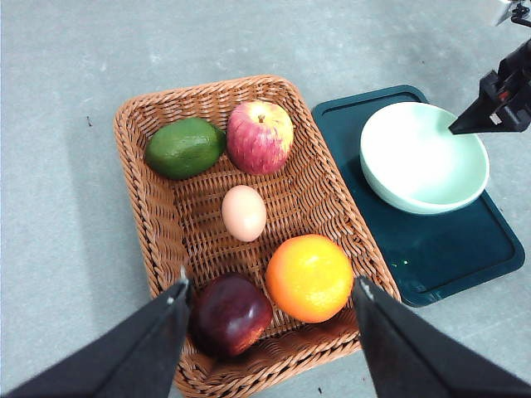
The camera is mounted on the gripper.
Input: To fill a windowsill from end to end, which would you need a smaller number of, the bowl @ x=426, y=170 or the red apple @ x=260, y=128?
a: the bowl
b: the red apple
Output: a
Input: If this photo were rotated 90 degrees counterclockwise, would the bowl @ x=426, y=170 end up nearer the top or bottom?
a: top
b: bottom
Output: a
Input: Should the operator aim the camera further left or right to push the bowl @ x=426, y=170 out of the frame sooner?
a: right
b: left
Output: b
Input: Held up at the same distance, which would hide a larger area of the wall behind it, the bowl @ x=426, y=170 or the red apple?
a: the red apple
b: the bowl
Output: b
